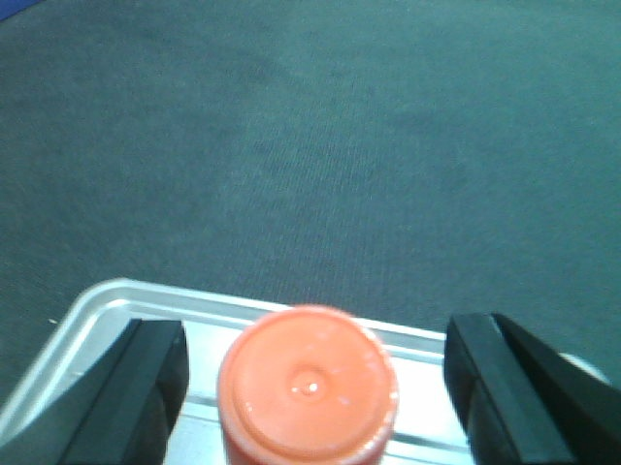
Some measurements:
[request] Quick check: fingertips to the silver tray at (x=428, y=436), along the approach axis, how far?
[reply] Around 43 mm
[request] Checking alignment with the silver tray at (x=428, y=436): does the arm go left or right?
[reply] Right
